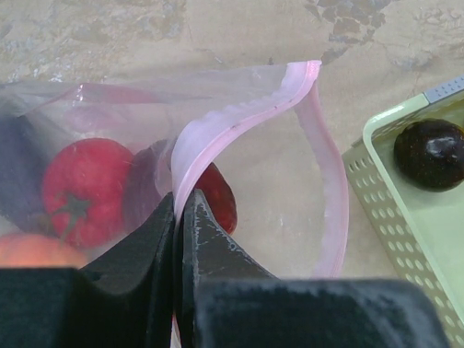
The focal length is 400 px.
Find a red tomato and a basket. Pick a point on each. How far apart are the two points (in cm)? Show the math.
Red tomato: pixel (85, 177), depth ~ 28.1 cm
Basket: pixel (432, 226), depth ~ 36.6 cm
Gap in the image plane ~ 30.2 cm
Depth gap = 36.6 - 28.1 = 8.5 cm
Straight-line distance = sqrt(gap in the image plane**2 + depth gap**2) = sqrt(30.2**2 + 8.5**2) = 31.4 cm
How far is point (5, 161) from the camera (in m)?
0.345
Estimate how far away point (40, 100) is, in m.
0.380
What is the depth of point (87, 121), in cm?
37.7
